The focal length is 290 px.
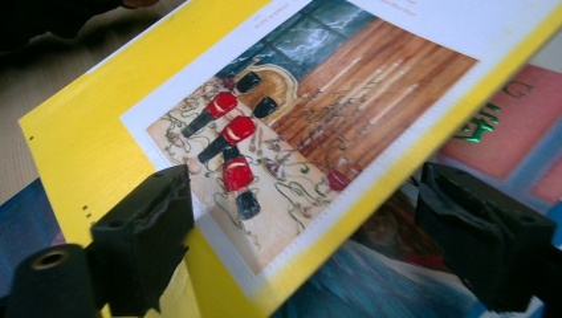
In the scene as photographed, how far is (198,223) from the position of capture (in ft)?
0.285

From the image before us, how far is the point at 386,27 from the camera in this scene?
0.353 feet

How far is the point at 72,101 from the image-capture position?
129 mm

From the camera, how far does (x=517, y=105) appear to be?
0.359ft

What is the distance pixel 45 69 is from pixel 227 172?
276mm

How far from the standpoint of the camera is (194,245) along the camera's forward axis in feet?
0.276

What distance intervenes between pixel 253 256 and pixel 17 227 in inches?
4.83

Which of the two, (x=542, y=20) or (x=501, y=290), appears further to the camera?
(x=542, y=20)

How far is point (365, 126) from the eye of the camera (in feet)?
0.296

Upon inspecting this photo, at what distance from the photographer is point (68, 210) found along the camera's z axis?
0.325ft

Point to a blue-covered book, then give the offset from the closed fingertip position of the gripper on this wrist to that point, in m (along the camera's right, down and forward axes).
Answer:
[370, 277], offset (0.020, 0.032, -0.020)

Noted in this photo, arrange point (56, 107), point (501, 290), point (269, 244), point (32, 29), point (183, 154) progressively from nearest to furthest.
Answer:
point (501, 290) → point (269, 244) → point (183, 154) → point (56, 107) → point (32, 29)

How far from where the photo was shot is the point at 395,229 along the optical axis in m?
0.099

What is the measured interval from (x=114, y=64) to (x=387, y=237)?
5.65 inches

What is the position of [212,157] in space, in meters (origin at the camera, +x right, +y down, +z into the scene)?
(-0.023, -0.001, 0.096)

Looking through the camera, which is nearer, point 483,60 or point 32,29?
point 483,60

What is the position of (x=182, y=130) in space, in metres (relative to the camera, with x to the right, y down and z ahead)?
(-0.036, -0.010, 0.105)

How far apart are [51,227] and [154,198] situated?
9.6 centimetres
